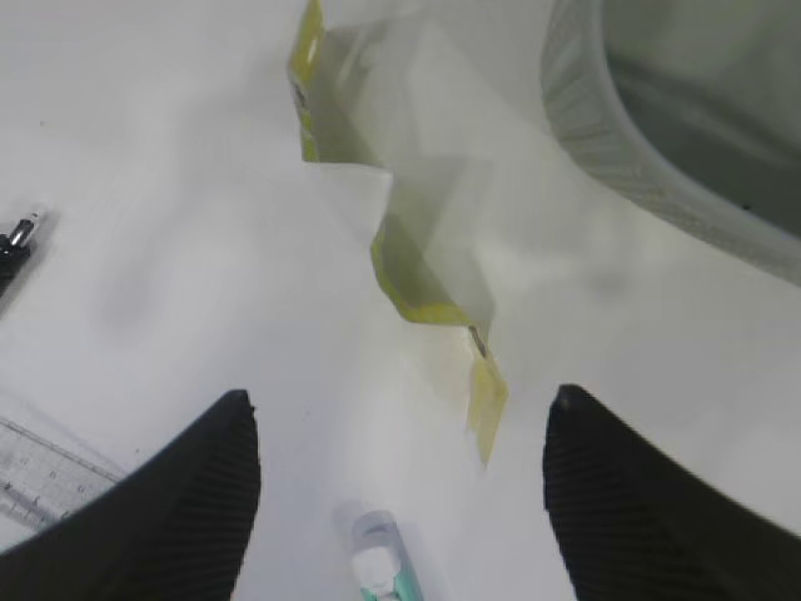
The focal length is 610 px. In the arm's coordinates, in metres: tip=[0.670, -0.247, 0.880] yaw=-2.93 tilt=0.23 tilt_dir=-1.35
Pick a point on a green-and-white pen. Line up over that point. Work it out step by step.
Green-and-white pen: pixel (376, 556)
Spot straight below the gripper: (393, 304)
Error right in the picture: about -0.006 m
Error up in the picture: about -0.079 m
Picture right, in the arm's axes = (cos(yaw), sin(yaw)) = (cos(-2.93), sin(-2.93)) = (-0.978, -0.210)
Picture up, in the arm's axes = (-sin(yaw), cos(yaw)) = (0.210, -0.978)
Move = error right * picture right + error up * picture up = -0.006 * (-0.978, -0.210) + (-0.079) * (0.210, -0.978) = (-0.011, 0.079) m
Target = tip + move = (0.670, -0.247) + (-0.011, 0.079) = (0.659, -0.168) m
Length of the move = sqrt((-0.011)^2 + 0.079^2) = 0.080 m
Lined up to begin with (within 0.02 m)? 0.080 >= 0.02, so no
